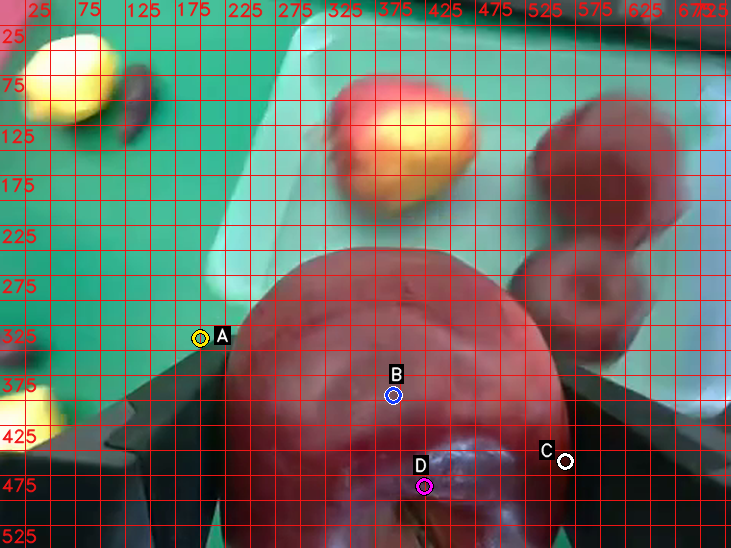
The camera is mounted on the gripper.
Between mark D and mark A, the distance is 26 centimetres.
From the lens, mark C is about 8 centimetres away.
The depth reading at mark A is 31 centimetres.
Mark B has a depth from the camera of 7 centimetres.
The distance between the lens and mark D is 7 centimetres.
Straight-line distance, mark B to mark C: 3 centimetres.
